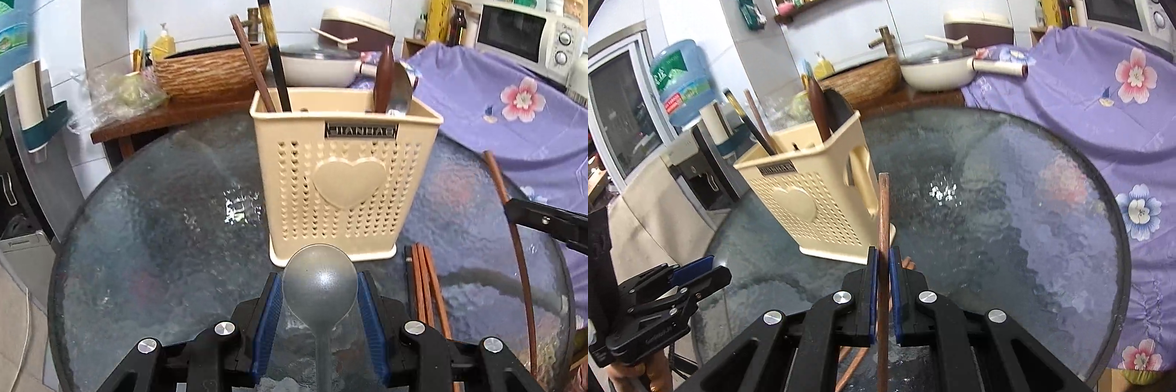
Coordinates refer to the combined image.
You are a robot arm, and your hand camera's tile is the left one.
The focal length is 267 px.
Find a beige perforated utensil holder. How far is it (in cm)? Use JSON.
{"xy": [343, 173], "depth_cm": 19.8}
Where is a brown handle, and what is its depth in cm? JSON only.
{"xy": [385, 80], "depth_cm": 20.4}
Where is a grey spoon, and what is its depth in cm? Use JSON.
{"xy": [320, 291], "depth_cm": 11.6}
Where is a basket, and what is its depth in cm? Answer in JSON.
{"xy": [209, 69], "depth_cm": 61.0}
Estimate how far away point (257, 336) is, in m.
0.079
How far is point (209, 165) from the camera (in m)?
0.412
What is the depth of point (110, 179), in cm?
37.1
